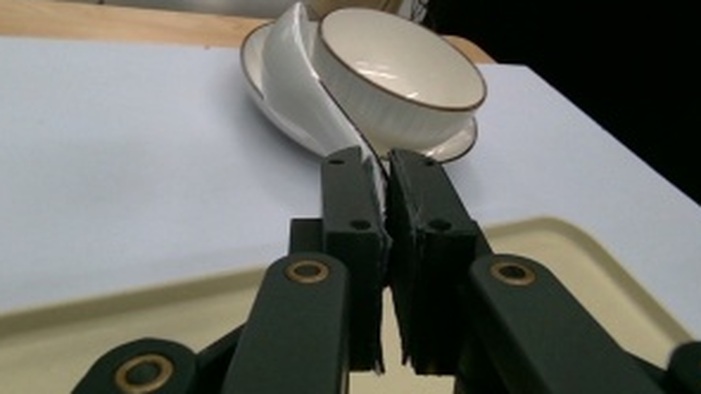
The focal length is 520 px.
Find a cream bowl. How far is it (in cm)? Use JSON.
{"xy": [419, 67], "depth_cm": 37.2}
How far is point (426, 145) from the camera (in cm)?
33.0
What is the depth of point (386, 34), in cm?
37.1
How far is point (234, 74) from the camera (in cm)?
39.1
